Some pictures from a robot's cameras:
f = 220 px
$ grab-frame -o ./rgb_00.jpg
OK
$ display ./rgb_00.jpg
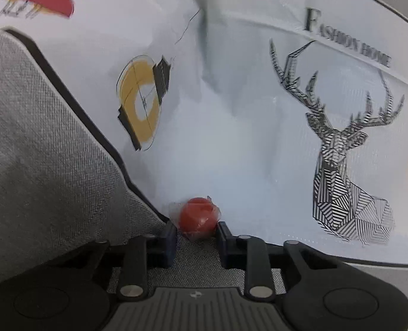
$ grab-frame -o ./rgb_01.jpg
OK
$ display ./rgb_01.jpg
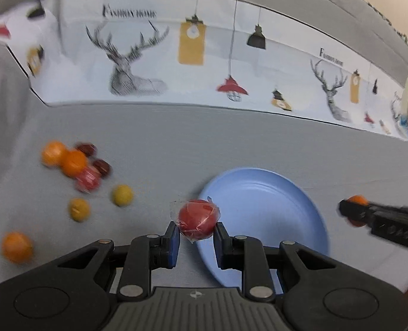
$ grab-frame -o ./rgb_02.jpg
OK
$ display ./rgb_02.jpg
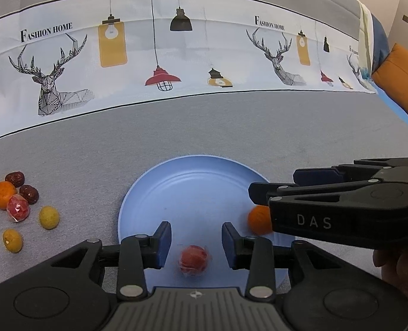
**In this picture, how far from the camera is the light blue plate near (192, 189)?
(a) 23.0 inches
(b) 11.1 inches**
b

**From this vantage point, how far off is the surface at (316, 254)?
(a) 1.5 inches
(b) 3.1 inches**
b

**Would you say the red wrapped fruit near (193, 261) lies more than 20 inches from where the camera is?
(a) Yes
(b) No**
b

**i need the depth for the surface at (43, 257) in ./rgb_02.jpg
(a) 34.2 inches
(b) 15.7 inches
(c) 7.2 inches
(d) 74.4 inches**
c

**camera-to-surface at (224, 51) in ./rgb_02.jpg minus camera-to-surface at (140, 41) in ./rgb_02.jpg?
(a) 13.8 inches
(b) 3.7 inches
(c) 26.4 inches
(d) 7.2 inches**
b

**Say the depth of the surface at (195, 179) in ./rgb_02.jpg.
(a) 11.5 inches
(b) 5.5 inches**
a

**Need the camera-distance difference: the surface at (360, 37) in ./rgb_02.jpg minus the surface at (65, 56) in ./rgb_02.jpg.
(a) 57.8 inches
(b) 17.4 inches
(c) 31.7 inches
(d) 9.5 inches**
b

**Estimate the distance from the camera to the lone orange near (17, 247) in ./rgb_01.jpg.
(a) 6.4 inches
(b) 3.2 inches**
a

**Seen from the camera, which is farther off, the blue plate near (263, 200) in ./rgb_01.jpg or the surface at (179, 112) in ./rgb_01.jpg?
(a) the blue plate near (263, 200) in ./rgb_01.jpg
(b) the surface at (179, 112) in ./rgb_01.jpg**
b

